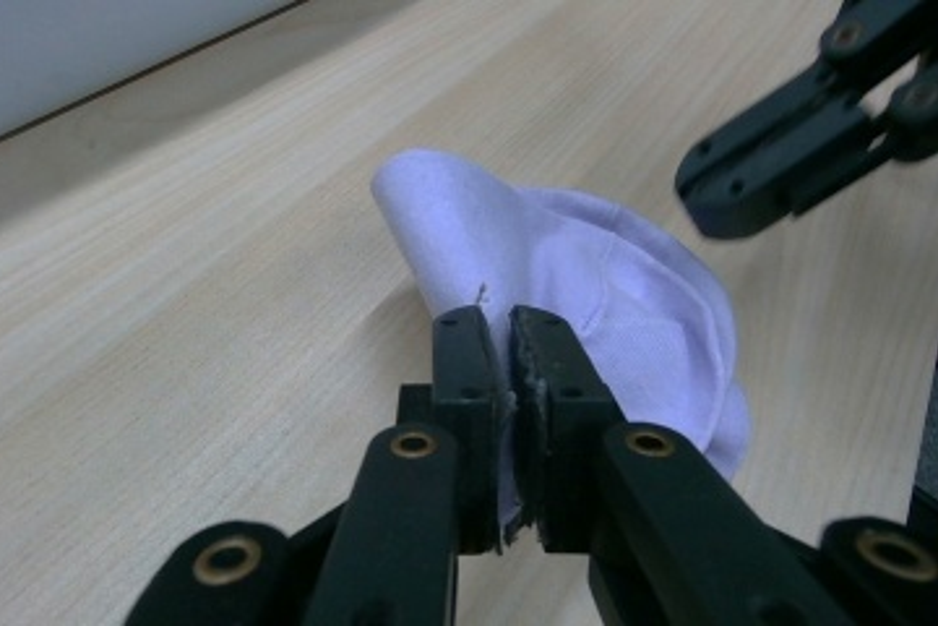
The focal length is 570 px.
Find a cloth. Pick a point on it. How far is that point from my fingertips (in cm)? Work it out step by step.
Where the fingertips would meet: pixel (499, 350), depth ≈ 11.4 cm
Cloth: pixel (506, 246), depth ≈ 12.5 cm
Ahead = object depth - fingertip depth = 12.5 - 11.4 = 1.1 cm
Right of the fingertips ≈ 0.3 cm
Down from the fingertips ≈ -2.2 cm
Straight-line distance = sqrt(ahead^2 + right^2 + down^2) = sqrt(1.1^2 + 0.3^2 + (-2.2)^2) = 2.5 cm
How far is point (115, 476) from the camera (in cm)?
12.4
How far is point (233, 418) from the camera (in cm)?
13.6
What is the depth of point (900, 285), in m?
0.20
